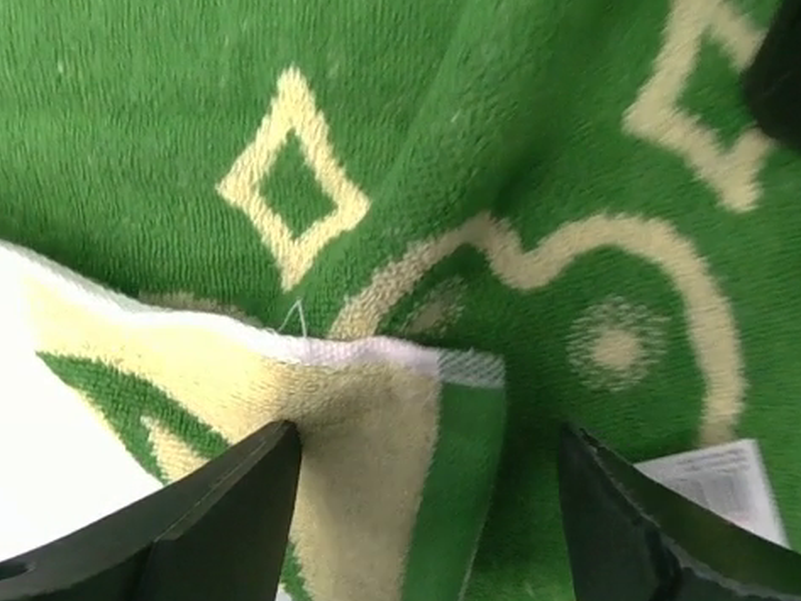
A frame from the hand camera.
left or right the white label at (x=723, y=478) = right
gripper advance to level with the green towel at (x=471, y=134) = 28 mm
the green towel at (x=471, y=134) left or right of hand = right
